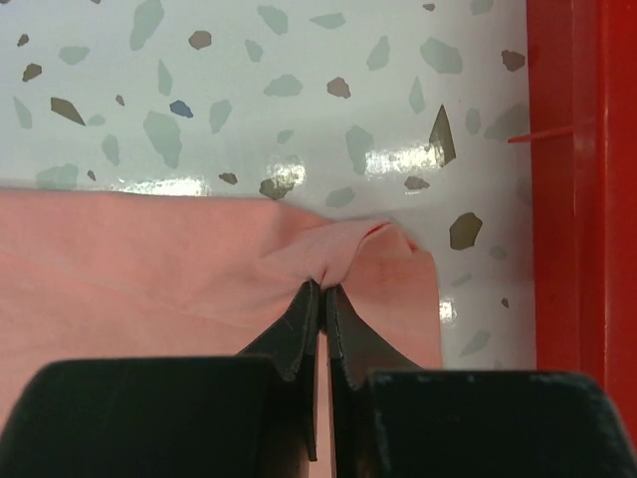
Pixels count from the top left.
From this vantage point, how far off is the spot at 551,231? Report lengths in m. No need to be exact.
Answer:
0.16
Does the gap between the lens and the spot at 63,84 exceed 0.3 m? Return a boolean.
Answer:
false
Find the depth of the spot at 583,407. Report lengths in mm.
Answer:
31
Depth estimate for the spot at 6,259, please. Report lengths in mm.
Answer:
189
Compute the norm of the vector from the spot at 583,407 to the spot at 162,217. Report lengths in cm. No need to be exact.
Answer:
19
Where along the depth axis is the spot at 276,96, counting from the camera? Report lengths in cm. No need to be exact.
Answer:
18
